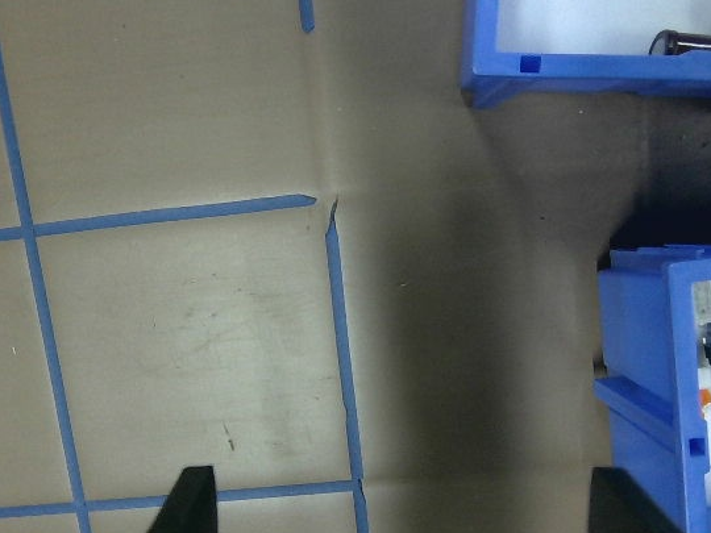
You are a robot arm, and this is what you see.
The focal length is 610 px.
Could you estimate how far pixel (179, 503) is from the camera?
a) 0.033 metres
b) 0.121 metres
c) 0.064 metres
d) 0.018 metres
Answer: b)
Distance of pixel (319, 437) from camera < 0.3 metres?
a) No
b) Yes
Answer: a)
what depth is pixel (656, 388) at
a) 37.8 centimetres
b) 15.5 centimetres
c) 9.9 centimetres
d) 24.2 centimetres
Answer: a)
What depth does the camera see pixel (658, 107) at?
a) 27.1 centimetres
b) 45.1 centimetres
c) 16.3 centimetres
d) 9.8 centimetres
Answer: b)
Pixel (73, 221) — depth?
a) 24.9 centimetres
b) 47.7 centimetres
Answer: b)
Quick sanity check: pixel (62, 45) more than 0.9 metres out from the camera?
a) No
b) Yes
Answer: a)
